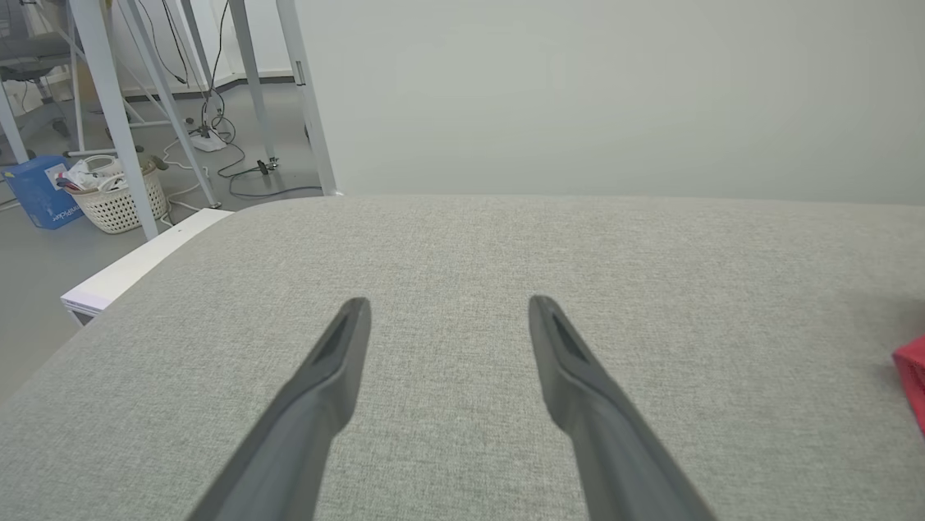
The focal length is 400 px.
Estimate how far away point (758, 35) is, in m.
0.450
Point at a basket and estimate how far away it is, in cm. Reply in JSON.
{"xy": [107, 204], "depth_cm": 110.6}
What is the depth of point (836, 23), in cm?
42.4
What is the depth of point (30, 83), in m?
1.875
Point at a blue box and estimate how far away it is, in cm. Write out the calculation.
Position in the image: (48, 204)
Edges: (31, 159), (57, 227)
Size in pixels = sqrt((57 - 31)^2 + (227 - 159)^2) = 73 px
True size: about 20.6 cm
Distance from the camera = focal length * true size / size in pixels = 400 * 20.6 / 73 = 112.9 cm
